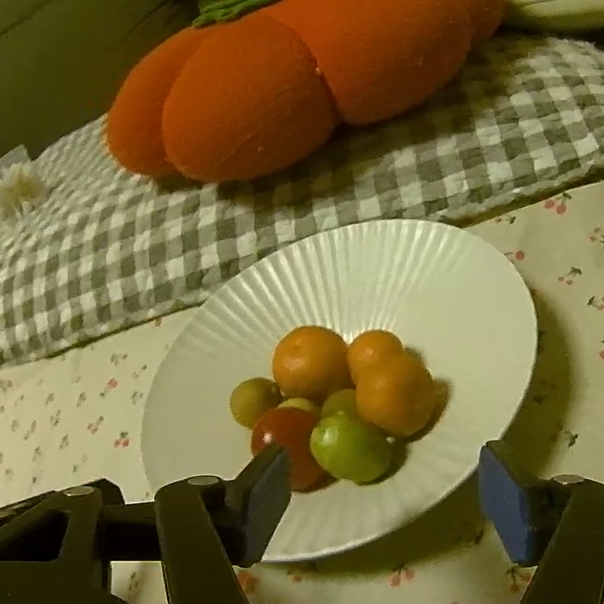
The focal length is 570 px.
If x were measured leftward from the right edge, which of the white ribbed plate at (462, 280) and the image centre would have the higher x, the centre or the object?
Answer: the centre
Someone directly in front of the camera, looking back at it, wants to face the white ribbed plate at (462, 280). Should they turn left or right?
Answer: left
